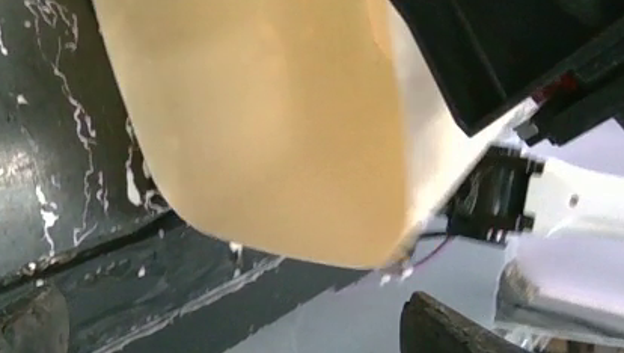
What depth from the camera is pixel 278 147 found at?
344mm

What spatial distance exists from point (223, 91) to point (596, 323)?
2.245 feet

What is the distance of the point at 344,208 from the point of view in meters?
0.336

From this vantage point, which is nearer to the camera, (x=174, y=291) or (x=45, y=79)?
(x=45, y=79)

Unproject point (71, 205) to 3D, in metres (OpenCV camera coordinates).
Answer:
(-0.152, 0.018, 0.397)

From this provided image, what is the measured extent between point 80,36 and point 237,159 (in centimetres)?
12.5

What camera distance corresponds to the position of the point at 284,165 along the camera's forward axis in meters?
0.347

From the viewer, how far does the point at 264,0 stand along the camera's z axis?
1.005 ft

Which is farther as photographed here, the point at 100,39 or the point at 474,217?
the point at 474,217

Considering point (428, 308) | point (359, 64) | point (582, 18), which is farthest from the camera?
point (359, 64)

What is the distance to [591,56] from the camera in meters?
0.213

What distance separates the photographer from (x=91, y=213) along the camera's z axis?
409 mm

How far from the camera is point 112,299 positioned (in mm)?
431

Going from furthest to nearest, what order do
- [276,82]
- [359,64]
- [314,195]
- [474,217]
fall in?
[474,217] > [314,195] > [276,82] > [359,64]

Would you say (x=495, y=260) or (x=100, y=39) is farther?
(x=495, y=260)

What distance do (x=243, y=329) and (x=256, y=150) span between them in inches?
8.90

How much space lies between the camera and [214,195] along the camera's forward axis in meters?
0.404

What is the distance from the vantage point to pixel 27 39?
364mm

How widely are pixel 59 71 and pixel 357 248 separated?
0.206 metres

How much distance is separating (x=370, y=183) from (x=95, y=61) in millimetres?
197

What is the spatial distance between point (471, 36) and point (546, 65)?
30mm

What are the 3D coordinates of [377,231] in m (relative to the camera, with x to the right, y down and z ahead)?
(0.032, 0.028, 0.329)

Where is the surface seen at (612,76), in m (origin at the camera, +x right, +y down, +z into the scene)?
(0.095, -0.031, 0.220)
